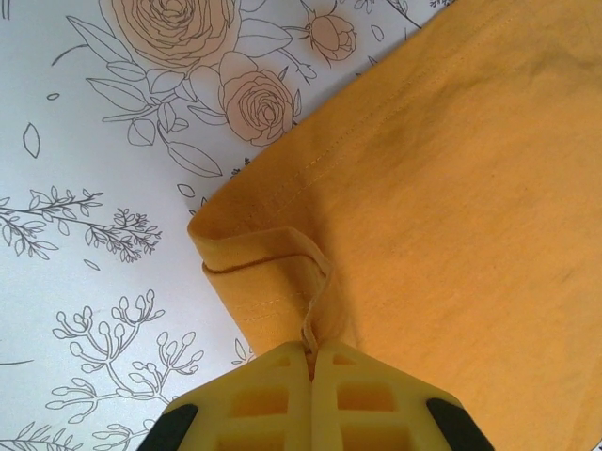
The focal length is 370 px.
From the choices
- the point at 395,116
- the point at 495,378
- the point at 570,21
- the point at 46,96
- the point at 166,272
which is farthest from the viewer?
the point at 495,378

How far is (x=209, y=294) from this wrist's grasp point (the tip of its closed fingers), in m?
0.061

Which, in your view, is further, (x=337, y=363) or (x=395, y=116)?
(x=395, y=116)

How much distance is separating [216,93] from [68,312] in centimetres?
9.1

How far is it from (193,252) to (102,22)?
0.079 m

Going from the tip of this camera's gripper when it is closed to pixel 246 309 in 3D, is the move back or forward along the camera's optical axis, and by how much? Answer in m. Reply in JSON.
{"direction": "forward", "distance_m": 0.043}

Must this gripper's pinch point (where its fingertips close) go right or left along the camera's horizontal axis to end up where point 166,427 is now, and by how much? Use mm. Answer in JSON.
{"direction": "left", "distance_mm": 24}

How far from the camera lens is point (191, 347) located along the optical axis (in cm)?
14.3

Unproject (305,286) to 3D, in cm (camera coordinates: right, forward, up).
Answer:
(0.0, 12.7, -2.1)

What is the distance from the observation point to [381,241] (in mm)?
165

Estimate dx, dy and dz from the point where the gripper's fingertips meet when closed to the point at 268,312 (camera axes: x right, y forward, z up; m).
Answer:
(-0.015, 0.040, 0.003)

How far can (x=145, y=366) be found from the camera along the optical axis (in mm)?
137

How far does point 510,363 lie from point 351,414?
20.3cm

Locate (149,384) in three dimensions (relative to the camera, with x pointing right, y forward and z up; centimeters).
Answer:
(-5.9, 13.9, -6.1)

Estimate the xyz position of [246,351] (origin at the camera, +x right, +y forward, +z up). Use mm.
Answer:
(-24, 152, -52)

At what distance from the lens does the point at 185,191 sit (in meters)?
0.130

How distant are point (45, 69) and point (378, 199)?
0.415ft

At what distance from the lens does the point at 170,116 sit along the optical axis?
124mm

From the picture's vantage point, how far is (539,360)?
0.229 m

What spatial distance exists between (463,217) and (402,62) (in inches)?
3.15

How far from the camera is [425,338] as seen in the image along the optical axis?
0.189 m

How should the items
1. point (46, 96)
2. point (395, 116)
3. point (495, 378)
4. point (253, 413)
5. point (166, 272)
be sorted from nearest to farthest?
point (253, 413), point (46, 96), point (166, 272), point (395, 116), point (495, 378)

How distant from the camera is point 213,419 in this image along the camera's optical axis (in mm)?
60

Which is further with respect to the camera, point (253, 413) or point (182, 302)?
point (182, 302)

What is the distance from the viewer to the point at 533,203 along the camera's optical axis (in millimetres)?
198

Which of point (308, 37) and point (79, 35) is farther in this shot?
point (308, 37)

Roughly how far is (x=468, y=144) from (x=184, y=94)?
128 mm
